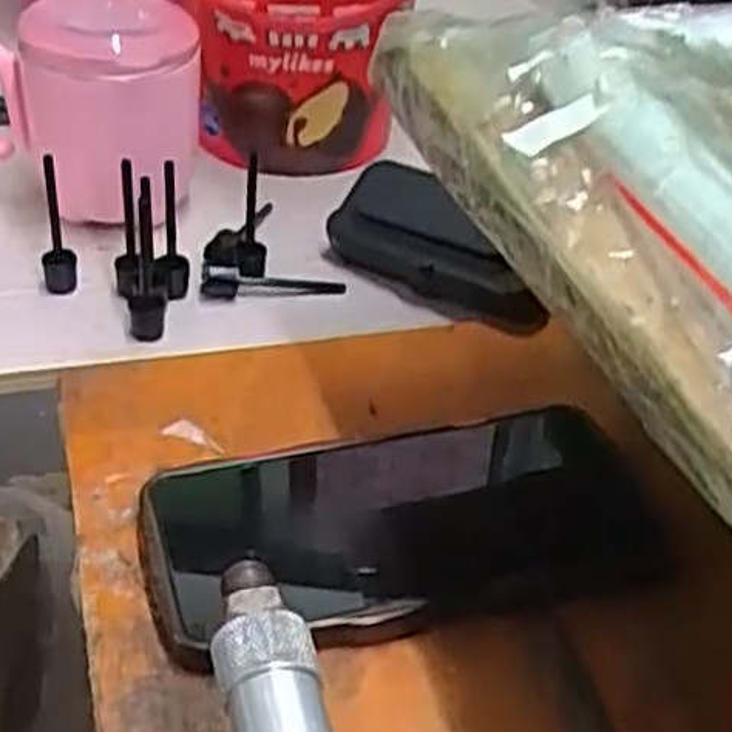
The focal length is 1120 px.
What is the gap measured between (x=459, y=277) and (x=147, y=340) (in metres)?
0.135

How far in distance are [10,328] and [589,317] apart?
301 mm

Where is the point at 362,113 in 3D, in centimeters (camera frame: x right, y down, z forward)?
(-0.2, -12.3, 54.7)

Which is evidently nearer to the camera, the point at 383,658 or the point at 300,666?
the point at 300,666

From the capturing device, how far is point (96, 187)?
548 millimetres

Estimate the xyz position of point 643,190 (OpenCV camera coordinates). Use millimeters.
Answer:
(64, -41, 265)

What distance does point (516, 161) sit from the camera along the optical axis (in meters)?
0.295

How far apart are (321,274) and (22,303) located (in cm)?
13.3

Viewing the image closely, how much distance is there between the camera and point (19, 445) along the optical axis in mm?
1468

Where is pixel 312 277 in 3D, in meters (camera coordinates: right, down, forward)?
(-0.024, -0.040, 0.498)

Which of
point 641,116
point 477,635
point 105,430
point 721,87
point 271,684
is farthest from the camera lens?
point 105,430

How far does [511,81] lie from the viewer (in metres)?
0.316

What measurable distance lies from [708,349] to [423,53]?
0.157m

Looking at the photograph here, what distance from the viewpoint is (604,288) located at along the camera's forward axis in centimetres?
25.5

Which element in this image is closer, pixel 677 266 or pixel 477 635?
pixel 677 266

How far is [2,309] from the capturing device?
0.476 m

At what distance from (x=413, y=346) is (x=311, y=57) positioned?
15.6cm

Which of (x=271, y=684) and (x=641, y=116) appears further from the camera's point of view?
(x=641, y=116)

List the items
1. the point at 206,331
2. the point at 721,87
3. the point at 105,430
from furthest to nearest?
the point at 206,331 > the point at 105,430 > the point at 721,87

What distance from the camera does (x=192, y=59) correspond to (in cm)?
47.9

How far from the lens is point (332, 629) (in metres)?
0.337

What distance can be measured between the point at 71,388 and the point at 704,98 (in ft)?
0.829

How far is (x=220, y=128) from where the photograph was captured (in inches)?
21.88
